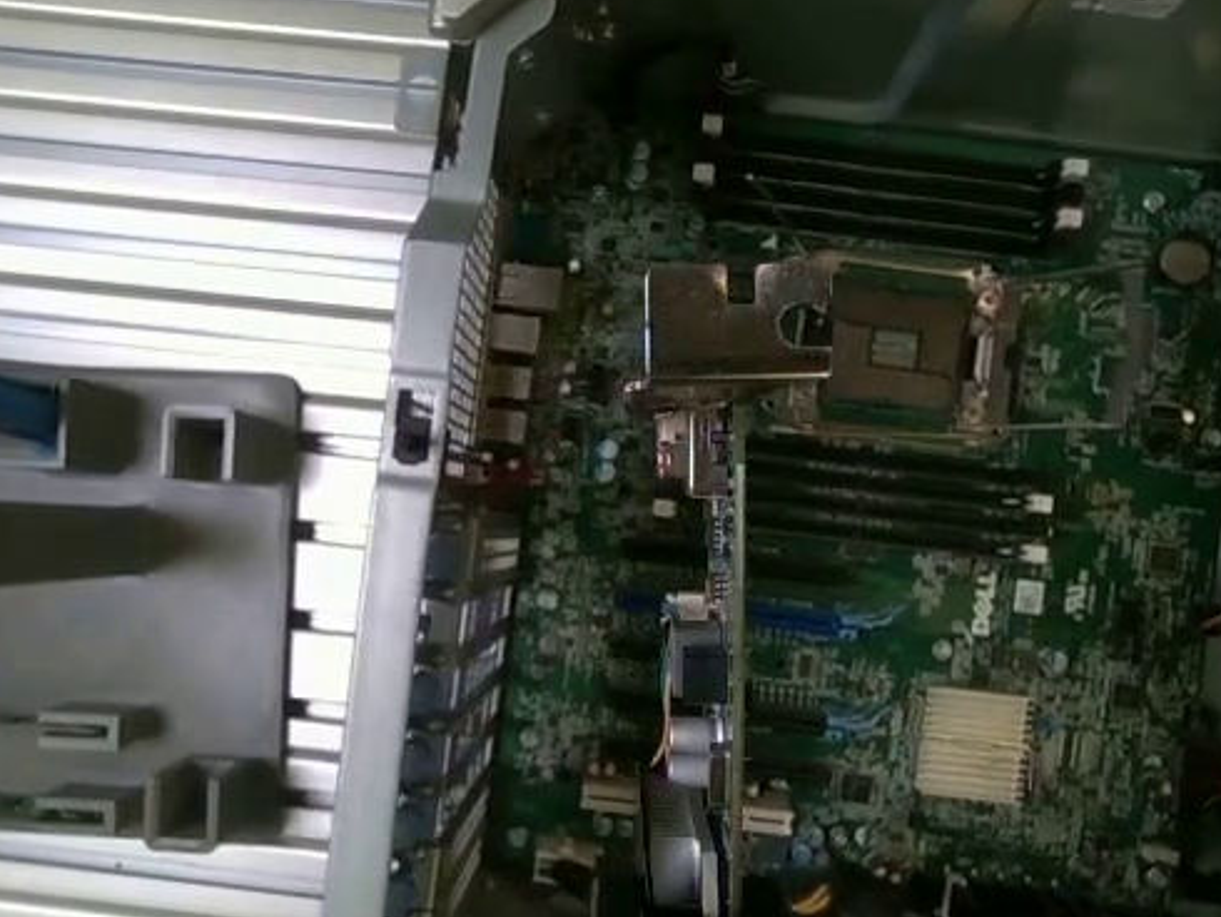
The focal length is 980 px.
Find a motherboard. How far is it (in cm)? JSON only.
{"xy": [980, 579], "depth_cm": 40.3}
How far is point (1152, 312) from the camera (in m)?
0.401
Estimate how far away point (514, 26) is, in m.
0.275
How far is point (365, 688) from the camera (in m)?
0.260
